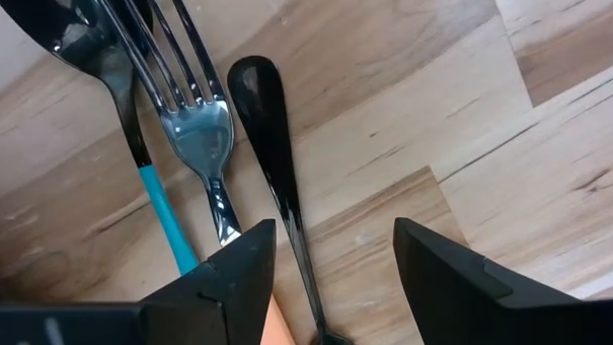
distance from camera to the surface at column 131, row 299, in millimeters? 132 mm
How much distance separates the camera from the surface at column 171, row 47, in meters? 0.102 m
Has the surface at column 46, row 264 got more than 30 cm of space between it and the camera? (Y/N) N
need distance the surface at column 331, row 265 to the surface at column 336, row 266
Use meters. 0.002 m
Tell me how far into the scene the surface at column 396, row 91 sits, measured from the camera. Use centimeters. 10.9 cm
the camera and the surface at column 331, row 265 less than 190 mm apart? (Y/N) Y
